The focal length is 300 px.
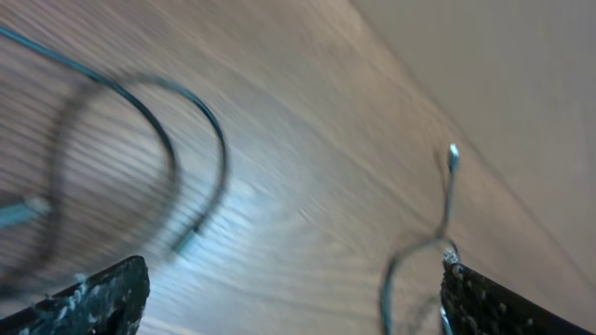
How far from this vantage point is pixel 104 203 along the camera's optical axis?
0.21m

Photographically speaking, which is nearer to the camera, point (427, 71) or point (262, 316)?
point (262, 316)

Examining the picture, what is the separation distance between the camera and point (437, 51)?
37.0 centimetres

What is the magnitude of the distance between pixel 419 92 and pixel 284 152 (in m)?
0.24

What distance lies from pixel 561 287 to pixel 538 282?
12.0cm

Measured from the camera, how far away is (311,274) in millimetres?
299

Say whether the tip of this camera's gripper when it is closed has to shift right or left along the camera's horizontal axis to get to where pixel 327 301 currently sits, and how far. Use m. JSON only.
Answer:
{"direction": "right", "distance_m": 0.030}

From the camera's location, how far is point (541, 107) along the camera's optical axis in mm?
378

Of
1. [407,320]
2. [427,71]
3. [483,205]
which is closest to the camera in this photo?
[407,320]

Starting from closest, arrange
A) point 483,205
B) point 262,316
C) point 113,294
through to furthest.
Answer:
point 113,294 < point 262,316 < point 483,205

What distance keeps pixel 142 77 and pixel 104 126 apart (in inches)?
1.82

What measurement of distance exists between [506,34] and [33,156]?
43.1 centimetres

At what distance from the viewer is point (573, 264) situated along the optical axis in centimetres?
70.3

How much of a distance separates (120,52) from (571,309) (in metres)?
0.96

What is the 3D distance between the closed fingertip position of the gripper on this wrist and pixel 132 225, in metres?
0.17

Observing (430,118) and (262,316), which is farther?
(430,118)

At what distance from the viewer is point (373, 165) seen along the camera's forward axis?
359mm

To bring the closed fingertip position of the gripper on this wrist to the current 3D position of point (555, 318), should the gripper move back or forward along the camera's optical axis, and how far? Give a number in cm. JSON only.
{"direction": "back", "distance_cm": 3.4}

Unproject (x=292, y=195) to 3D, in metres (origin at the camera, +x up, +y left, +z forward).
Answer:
(-0.027, 0.006, 0.294)

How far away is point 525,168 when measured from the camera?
0.49 m

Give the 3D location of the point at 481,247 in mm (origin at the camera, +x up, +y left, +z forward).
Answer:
(-126, -293, 481)

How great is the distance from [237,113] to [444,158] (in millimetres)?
320

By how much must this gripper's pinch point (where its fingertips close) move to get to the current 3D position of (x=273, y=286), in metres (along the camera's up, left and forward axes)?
(-0.074, 0.023, 0.181)

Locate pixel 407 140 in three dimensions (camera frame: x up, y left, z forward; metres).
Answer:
(0.037, -0.142, 0.397)

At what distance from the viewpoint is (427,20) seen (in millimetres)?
338

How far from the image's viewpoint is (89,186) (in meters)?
0.20

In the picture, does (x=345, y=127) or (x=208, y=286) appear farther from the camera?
(x=345, y=127)
